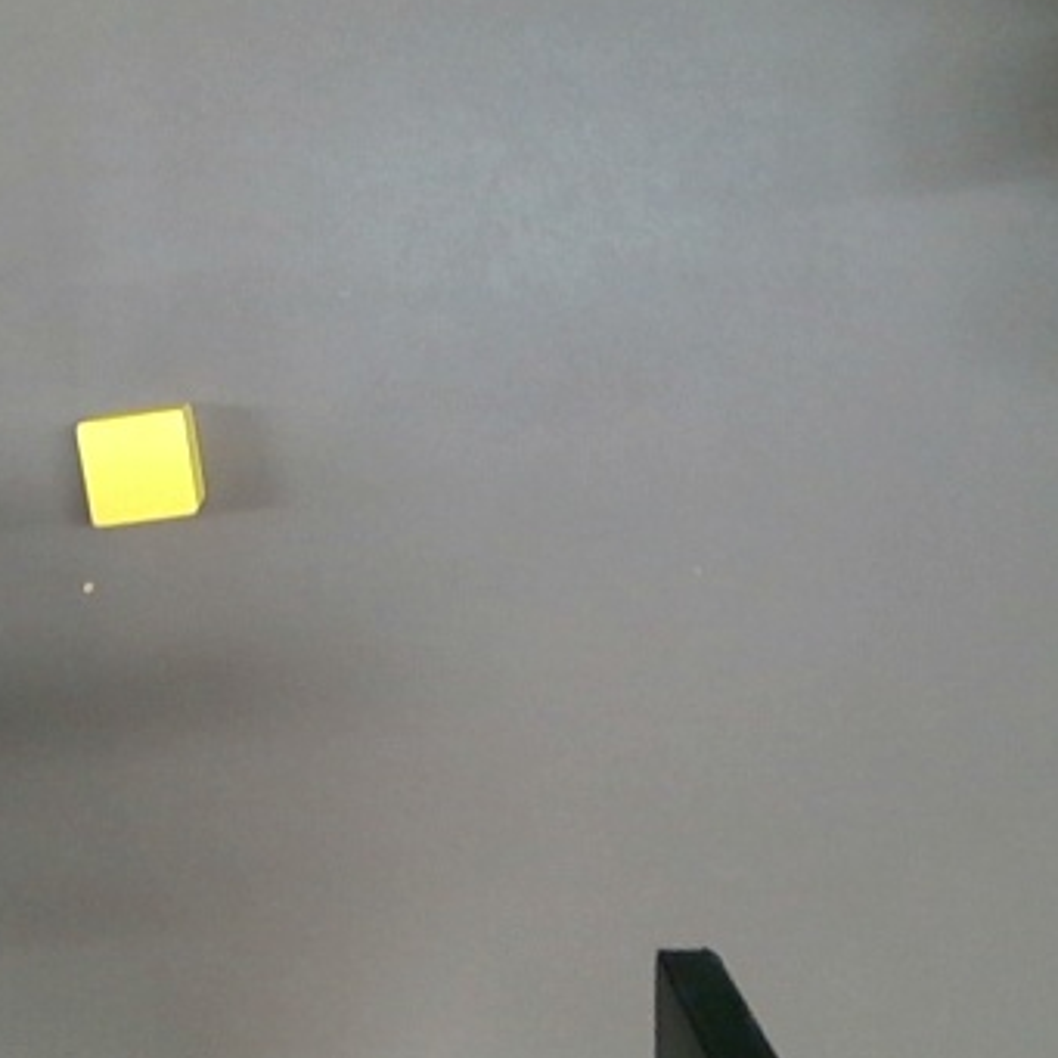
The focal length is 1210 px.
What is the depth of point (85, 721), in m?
0.626
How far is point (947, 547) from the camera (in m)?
0.619
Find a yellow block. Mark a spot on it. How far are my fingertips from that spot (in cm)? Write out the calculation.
Where the fingertips would meet: pixel (303, 975), depth ≈ 16.4 cm
Yellow block: pixel (138, 457), depth ≈ 55.0 cm
Ahead = object depth - fingertip depth = 55.0 - 16.4 = 38.6 cm
Right of the fingertips ≈ -10.1 cm
Down from the fingertips ≈ -9.7 cm
Total distance = sqrt(ahead^2 + right^2 + down^2) = sqrt(38.6^2 + (-10.1)^2 + (-9.7)^2) = 41.1 cm
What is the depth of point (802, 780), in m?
0.641
